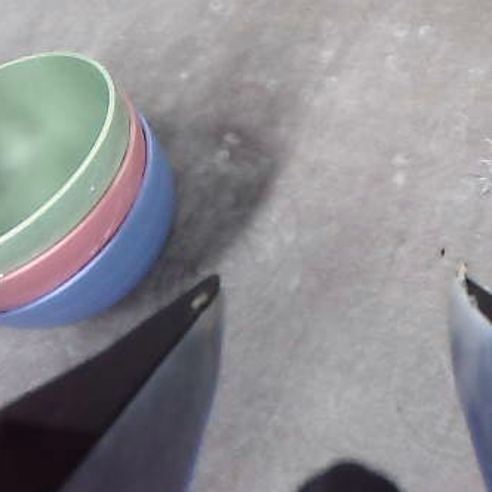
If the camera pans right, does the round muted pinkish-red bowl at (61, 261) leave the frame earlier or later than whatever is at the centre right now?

earlier

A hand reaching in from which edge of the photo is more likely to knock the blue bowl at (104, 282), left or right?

left

